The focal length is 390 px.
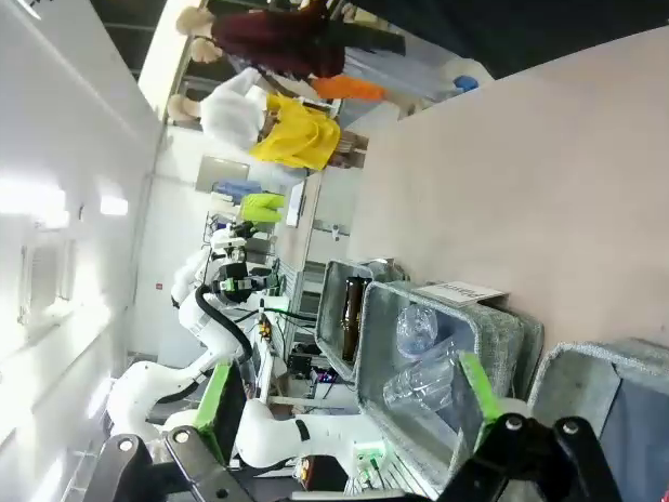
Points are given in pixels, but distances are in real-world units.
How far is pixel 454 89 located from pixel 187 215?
153.52 inches

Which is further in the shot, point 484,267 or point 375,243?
point 375,243

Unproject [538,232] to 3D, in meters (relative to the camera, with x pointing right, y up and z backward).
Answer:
(0.248, 0.024, -0.434)

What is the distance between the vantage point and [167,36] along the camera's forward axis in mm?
4364

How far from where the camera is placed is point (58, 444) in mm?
2542

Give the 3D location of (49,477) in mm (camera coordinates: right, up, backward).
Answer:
(-2391, -1869, -2253)

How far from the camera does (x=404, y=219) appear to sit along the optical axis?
2.641 feet

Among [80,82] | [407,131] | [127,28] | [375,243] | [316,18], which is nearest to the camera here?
[407,131]

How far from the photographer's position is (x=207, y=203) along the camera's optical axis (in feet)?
16.097

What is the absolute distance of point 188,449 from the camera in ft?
0.310

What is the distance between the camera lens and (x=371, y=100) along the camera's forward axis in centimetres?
236.5

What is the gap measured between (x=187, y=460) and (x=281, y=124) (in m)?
2.384

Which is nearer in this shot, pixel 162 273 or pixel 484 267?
pixel 484 267

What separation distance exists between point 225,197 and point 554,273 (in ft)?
16.191

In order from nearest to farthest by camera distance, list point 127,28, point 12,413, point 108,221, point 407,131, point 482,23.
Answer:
point 482,23 < point 407,131 < point 12,413 < point 108,221 < point 127,28

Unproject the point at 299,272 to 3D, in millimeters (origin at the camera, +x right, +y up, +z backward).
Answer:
(-215, -129, -2398)

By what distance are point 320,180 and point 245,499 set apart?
8.112ft

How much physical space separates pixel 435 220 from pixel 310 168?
6.854 ft

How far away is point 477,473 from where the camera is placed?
85 mm

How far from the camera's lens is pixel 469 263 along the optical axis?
22.19 inches

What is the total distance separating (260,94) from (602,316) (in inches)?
92.35

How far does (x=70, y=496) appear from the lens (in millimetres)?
2449

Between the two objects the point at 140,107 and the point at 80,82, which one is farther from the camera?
the point at 140,107
